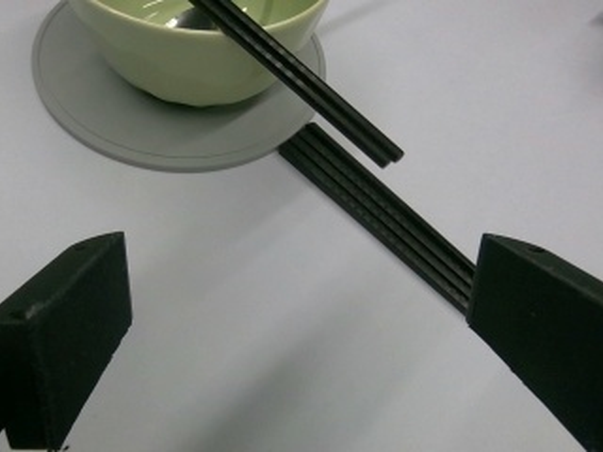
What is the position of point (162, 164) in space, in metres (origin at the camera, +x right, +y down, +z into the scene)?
(-0.065, -0.029, 0.187)

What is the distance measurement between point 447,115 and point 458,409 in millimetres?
160

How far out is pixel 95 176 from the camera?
181mm

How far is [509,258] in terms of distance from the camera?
0.09 metres

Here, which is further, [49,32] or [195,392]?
[49,32]

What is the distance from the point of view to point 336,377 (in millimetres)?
164

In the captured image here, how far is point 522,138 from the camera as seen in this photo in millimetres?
251

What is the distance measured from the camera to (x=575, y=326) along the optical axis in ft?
0.24

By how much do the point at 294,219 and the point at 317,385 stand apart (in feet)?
0.24

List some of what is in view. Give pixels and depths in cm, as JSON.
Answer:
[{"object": "grey mat", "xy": [98, 104], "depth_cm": 19.4}, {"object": "green bowl", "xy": [195, 46], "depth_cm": 14.4}]

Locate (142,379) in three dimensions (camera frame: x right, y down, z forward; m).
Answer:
(-0.059, 0.057, 0.147)

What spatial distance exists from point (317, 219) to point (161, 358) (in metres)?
0.09

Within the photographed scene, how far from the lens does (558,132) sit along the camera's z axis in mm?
260

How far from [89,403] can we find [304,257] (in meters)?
0.10

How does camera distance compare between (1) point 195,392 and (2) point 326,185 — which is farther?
(2) point 326,185

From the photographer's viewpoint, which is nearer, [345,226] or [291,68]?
[291,68]

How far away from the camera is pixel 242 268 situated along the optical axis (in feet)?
0.58

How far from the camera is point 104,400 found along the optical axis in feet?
0.46
